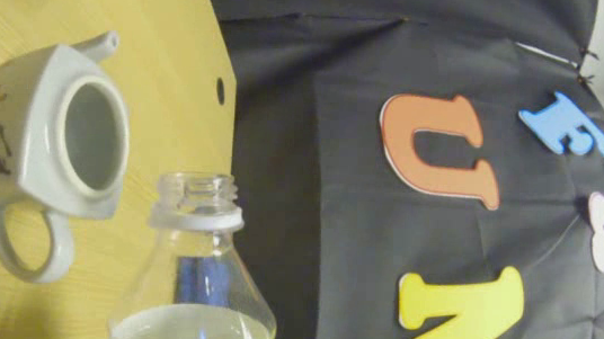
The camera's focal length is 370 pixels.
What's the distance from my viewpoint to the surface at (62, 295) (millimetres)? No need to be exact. ~187 mm.
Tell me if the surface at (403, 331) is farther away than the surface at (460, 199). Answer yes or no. No.
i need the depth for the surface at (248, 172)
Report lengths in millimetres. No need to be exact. ~727 mm.
